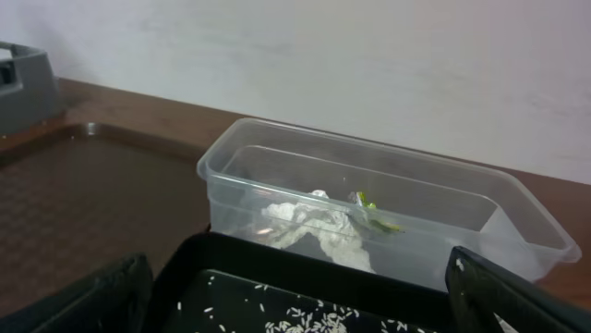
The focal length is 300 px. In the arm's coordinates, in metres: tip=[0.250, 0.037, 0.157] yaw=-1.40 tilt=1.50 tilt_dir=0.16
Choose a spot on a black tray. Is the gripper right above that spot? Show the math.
Black tray: pixel (218, 267)
Going straight down, the gripper lands: below the image
Error right in the image ≈ -0.054 m
Error up in the image ≈ 0.134 m
Image right, in the arm's axes = (cos(yaw), sin(yaw)) = (cos(-1.40), sin(-1.40)) = (0.170, -0.985)
Image up, in the arm's axes = (-sin(yaw), cos(yaw)) = (0.985, 0.170)
Move = error right × image right + error up × image up = -0.054 × (0.170, -0.985) + 0.134 × (0.985, 0.170) = (0.123, 0.076) m
Goal = tip + move = (0.250, 0.037) + (0.123, 0.076) = (0.373, 0.113) m
Distance to move = √(0.123² + 0.076²) = 0.145 m
Lined up (within 0.02 m)? 0.145 ≥ 0.02, so no
